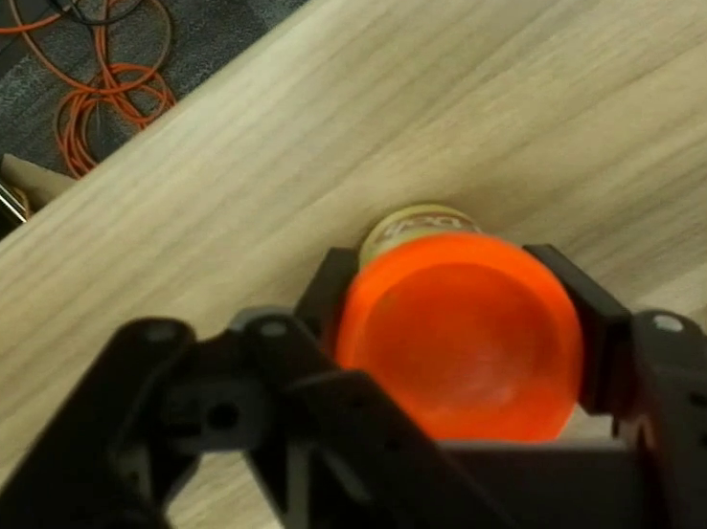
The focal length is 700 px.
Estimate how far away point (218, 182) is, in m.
0.197
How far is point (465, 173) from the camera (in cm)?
19.0
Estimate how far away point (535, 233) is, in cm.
19.3
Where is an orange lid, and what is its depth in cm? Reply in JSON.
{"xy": [461, 338], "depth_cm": 14.6}
